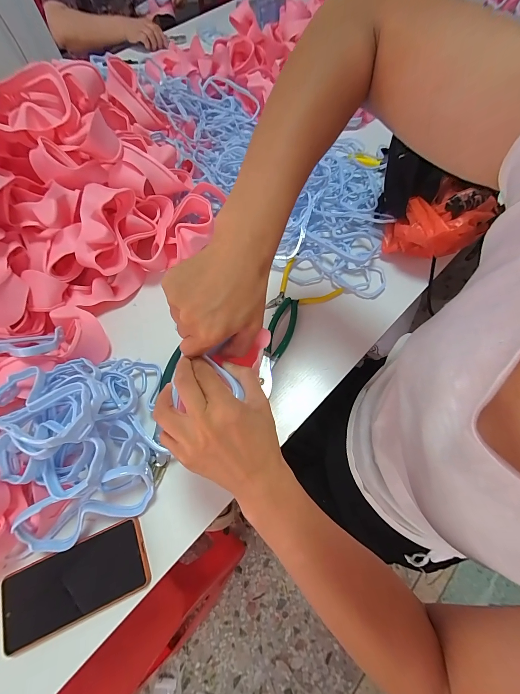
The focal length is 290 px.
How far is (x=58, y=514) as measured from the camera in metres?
0.376

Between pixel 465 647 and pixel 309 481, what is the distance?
14.57 inches

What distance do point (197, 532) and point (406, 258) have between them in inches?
21.51

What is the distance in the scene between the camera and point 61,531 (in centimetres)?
36.6

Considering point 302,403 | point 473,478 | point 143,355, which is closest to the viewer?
point 473,478

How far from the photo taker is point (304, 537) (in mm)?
226

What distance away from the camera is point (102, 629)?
1.082 feet

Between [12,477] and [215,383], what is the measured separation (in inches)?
11.51

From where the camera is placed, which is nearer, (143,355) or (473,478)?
(473,478)

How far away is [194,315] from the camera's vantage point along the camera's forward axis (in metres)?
0.233

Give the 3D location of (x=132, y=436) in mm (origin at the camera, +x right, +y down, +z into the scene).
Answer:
(-164, 115, 374)

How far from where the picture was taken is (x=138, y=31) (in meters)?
0.939

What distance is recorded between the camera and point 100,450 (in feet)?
1.083

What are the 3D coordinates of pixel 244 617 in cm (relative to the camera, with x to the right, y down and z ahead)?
(-5.1, 87.0, 93.5)

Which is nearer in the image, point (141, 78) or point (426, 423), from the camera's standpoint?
point (426, 423)

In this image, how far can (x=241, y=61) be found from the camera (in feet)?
2.487

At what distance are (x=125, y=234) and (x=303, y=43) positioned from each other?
0.385 meters

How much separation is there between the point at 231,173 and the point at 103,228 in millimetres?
299

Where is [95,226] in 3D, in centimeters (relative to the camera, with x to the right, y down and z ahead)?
(-25.3, -18.6, 44.7)

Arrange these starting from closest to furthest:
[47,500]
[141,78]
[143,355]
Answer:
[47,500] < [141,78] < [143,355]

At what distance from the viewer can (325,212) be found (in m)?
0.555

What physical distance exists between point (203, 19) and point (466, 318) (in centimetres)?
145.4

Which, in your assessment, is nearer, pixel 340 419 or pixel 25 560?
pixel 25 560
